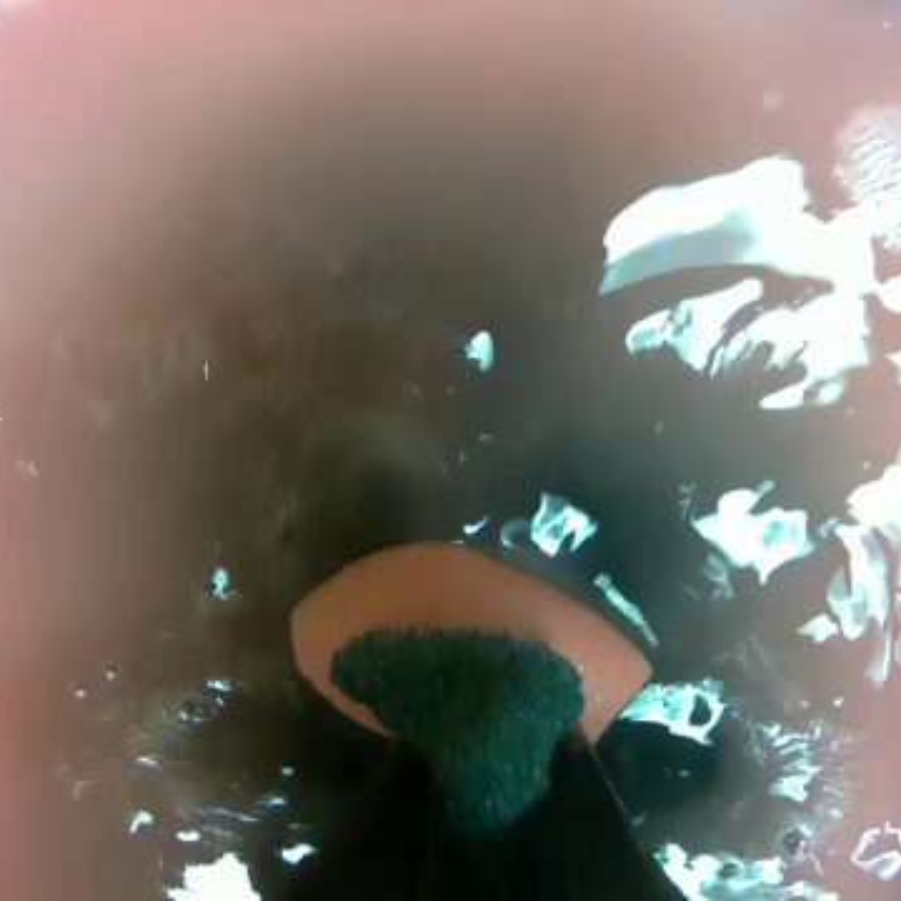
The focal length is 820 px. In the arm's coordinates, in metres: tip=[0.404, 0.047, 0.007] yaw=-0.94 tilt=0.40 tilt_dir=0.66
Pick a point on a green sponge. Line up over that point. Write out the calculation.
Green sponge: at (474, 692)
Spot straight below the gripper: (478, 714)
Offset right in the image ≈ -0.001 m
Offset up in the image ≈ 0.011 m
Image right, in the arm's axes = (cos(yaw), sin(yaw)) = (cos(-0.94), sin(-0.94)) = (0.590, -0.808)
Image up, in the arm's axes = (-sin(yaw), cos(yaw)) = (0.808, 0.590)
Move = offset right × image right + offset up × image up = -0.001 × (0.590, -0.808) + 0.011 × (0.808, 0.590) = (0.008, 0.007) m
New position = tip + move = (0.404, 0.047) + (0.008, 0.007) = (0.412, 0.054) m
Distance to move = √(0.008² + 0.007²) = 0.011 m
Lined up before the move (within 0.02 m)? 0.011 < 0.02, so yes
